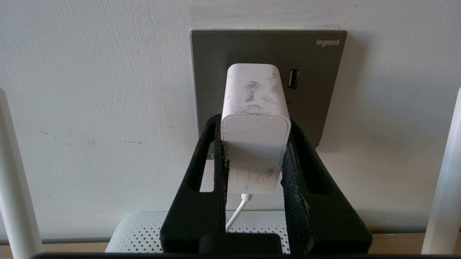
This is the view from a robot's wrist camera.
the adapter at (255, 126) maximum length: 0.07 metres
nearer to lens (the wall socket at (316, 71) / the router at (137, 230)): the wall socket
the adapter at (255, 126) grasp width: 0.03 metres
